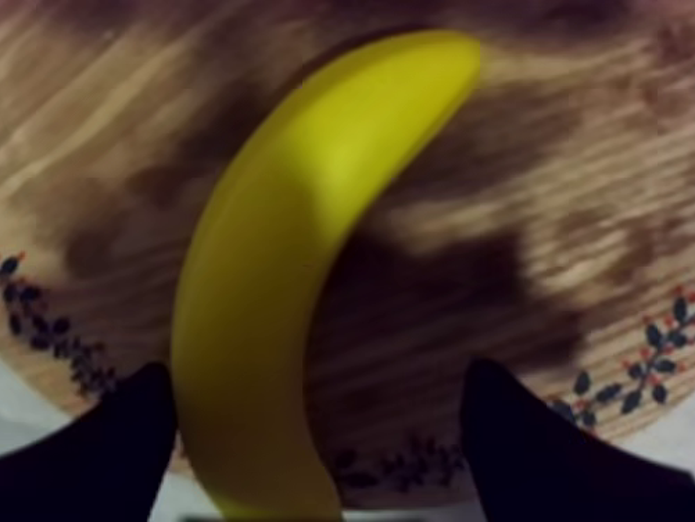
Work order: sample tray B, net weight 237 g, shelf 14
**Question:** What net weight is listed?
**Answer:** 237 g

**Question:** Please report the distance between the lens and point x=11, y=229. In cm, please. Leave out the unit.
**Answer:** 13.6

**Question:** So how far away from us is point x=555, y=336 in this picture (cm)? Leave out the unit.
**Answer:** 14.2

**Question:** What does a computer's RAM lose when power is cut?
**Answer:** Its stored data

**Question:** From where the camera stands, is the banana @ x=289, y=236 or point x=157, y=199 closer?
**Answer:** banana @ x=289, y=236

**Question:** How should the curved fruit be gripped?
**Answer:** Gently, around its middle

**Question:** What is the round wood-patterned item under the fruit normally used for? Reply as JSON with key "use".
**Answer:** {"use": "holding or serving food"}

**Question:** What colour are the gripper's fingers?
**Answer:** Black

